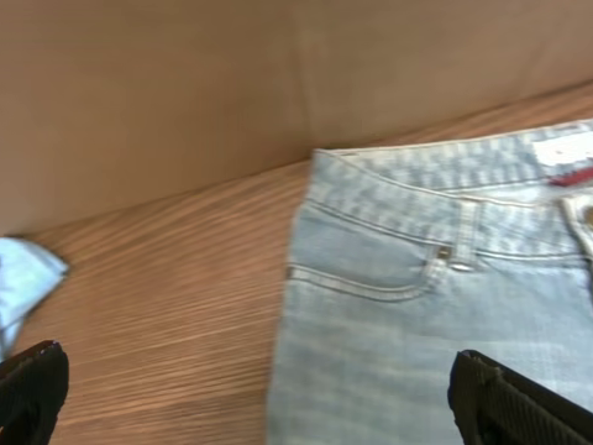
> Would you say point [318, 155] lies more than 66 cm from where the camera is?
no
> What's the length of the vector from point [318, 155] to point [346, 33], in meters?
~0.121 m
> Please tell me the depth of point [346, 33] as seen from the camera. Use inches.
Point [346, 33] sits about 8.2 in away.
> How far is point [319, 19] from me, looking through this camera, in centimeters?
It's roughly 19.4 cm from the lens.
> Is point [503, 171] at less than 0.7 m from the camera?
yes
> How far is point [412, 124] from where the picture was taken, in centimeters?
It's 31.6 cm away.
